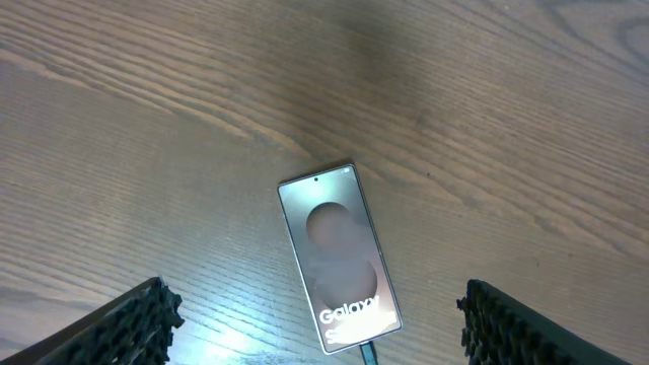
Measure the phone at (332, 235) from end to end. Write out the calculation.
Real size: about 16.3 cm
Opposite edges: (314, 174), (364, 342)
Size in the image = sqrt((364 - 314)^2 + (342 - 174)^2) = 175 px
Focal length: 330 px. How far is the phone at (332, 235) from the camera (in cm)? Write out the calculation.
Distance = focal length * real size / size in the image = 330 * 16.3 / 175 = 30.7 cm
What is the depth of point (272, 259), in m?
0.312
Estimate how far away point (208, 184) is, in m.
0.314
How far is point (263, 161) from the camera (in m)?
0.321
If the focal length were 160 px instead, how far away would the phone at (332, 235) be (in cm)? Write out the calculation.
Distance = focal length * real size / size in the image = 160 * 16.3 / 175 = 14.9 cm
